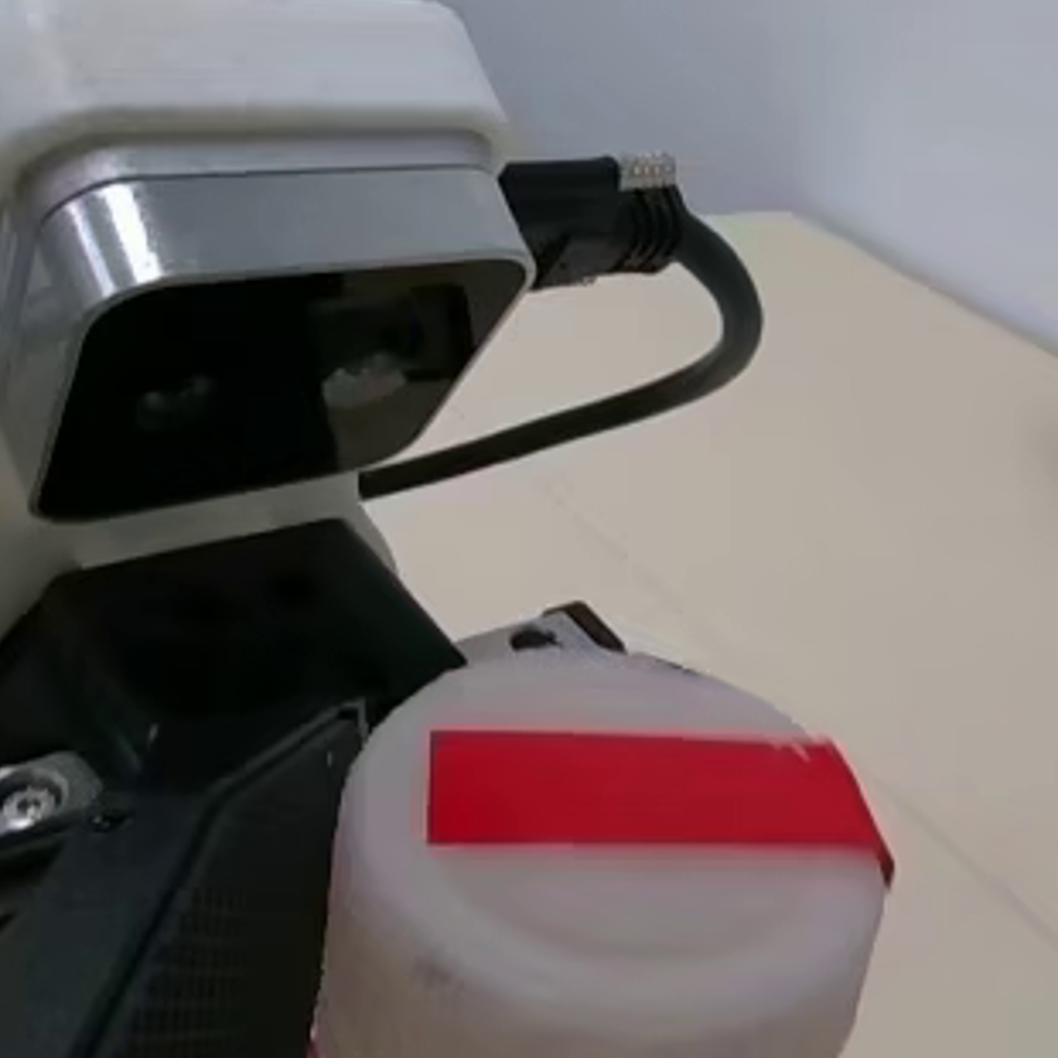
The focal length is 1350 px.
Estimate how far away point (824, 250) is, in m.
0.817
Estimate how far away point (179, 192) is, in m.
0.104
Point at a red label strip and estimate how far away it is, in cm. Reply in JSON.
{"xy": [513, 786], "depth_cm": 9.8}
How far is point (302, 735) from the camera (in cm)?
8.7
